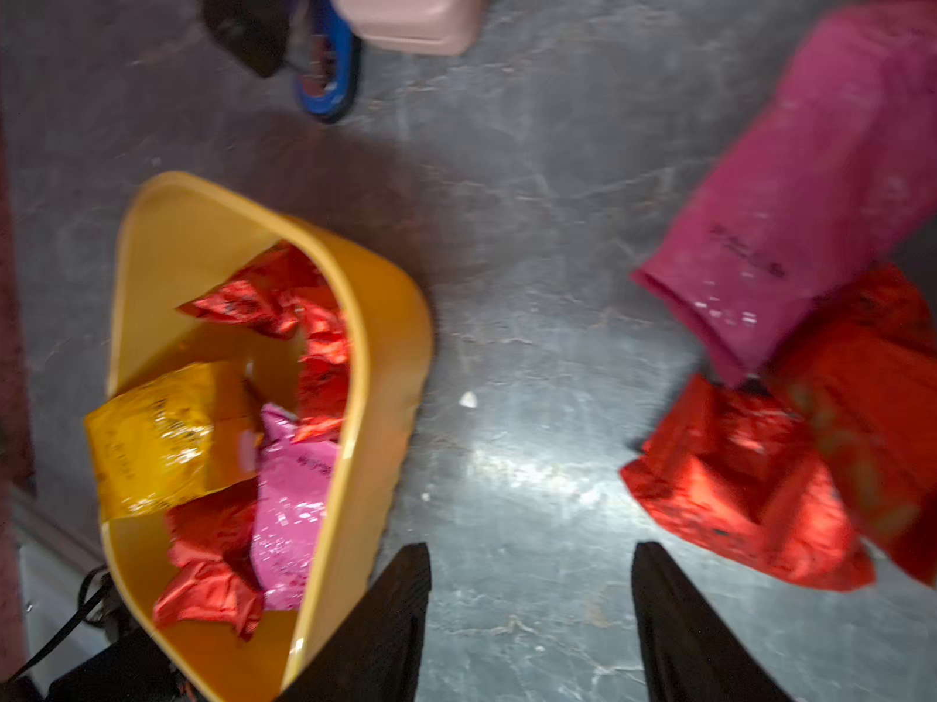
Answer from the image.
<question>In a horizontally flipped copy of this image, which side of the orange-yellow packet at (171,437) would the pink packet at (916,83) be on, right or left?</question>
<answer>left</answer>
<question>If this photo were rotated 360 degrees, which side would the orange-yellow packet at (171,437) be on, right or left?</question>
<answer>left</answer>
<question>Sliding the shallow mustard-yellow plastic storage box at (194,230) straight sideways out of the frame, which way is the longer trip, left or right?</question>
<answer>right</answer>
